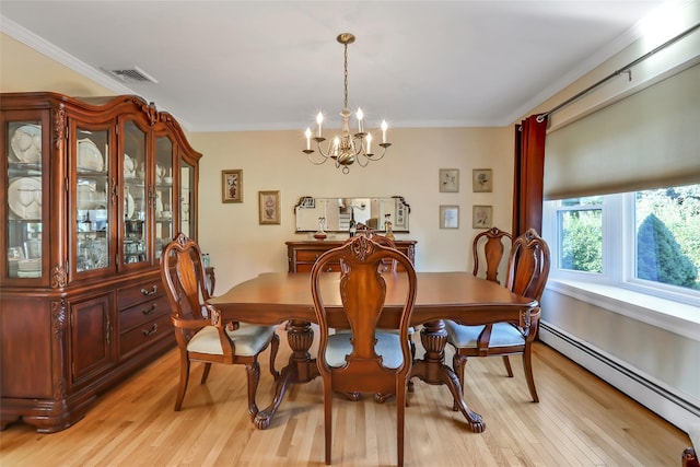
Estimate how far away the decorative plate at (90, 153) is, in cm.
211.5
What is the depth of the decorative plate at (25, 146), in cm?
187.5
